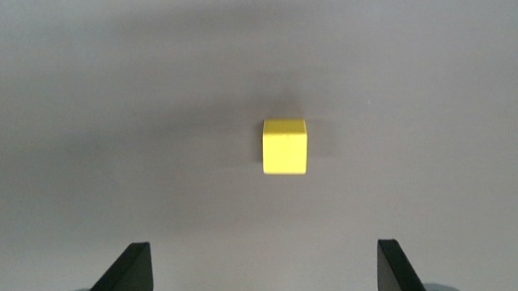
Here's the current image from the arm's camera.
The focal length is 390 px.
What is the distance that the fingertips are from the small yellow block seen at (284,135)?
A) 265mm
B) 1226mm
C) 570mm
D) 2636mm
A
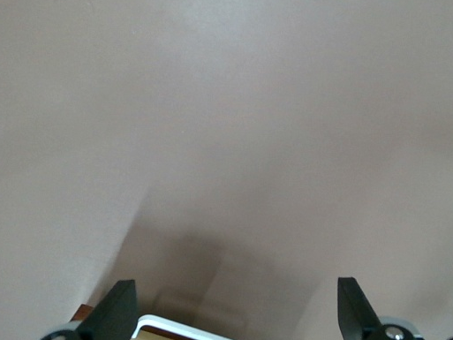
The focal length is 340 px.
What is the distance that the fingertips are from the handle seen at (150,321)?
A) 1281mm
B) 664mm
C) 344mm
C
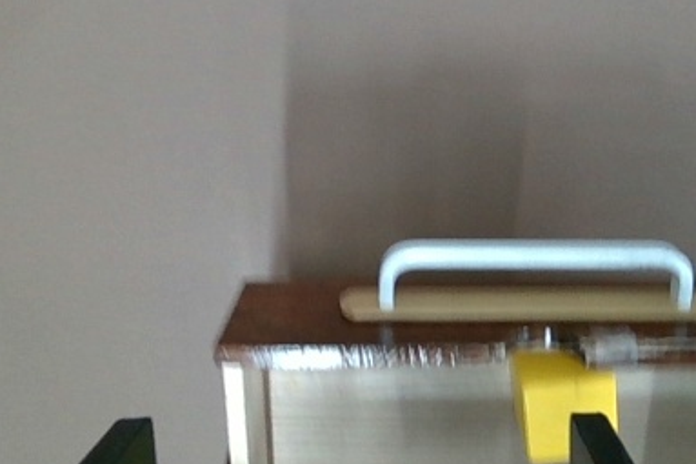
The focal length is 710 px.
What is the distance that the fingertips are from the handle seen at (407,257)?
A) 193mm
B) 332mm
A
